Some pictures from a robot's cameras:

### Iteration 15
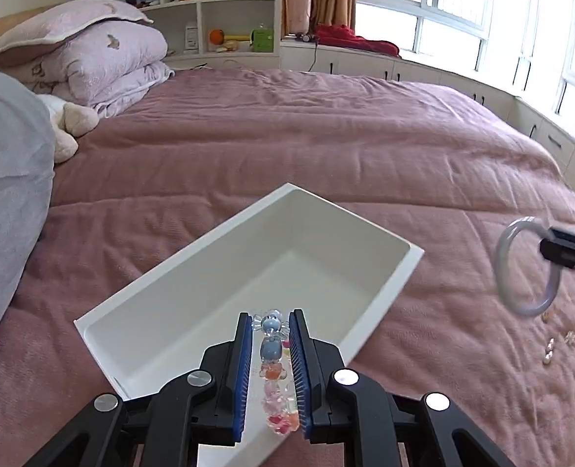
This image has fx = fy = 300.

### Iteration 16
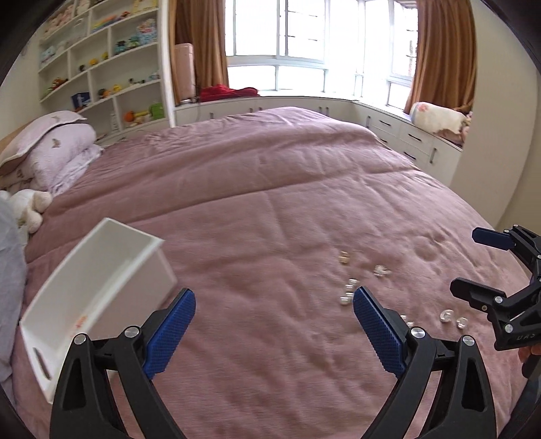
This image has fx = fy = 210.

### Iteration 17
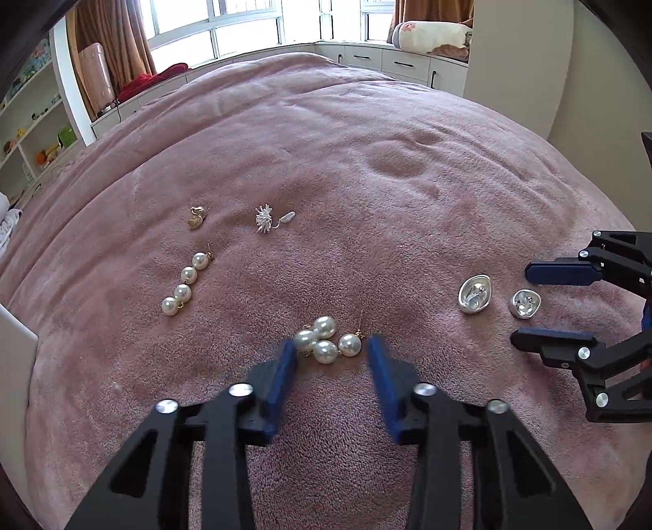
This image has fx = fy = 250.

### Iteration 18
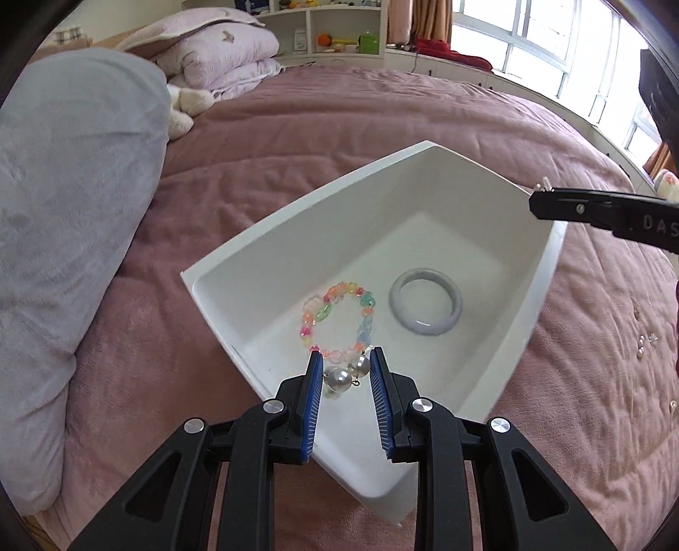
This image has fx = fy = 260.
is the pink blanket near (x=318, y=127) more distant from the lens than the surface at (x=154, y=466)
yes
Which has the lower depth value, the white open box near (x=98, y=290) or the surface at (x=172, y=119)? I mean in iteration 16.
the white open box near (x=98, y=290)
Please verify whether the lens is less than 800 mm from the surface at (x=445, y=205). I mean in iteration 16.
yes
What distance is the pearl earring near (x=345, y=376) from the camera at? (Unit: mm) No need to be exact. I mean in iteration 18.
138 mm
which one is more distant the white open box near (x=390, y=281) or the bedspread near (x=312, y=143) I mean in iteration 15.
the bedspread
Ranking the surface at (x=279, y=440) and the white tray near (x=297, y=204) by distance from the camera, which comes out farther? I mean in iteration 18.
the white tray near (x=297, y=204)
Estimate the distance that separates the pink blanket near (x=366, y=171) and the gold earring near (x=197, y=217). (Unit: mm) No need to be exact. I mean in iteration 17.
148 mm
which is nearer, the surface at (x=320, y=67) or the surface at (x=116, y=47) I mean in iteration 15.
the surface at (x=116, y=47)
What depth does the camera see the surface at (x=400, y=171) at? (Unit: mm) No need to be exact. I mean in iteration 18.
235 mm
